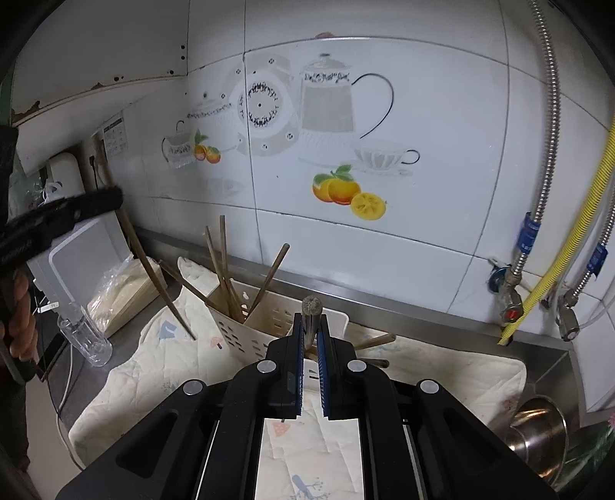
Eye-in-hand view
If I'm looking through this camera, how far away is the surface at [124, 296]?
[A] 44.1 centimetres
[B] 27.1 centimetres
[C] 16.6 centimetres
[A]
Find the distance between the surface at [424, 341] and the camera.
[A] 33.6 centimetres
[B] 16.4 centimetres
[A]
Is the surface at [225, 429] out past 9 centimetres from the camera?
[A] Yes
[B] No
[B]
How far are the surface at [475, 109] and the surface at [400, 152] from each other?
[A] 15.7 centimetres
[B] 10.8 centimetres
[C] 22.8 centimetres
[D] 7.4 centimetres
[B]
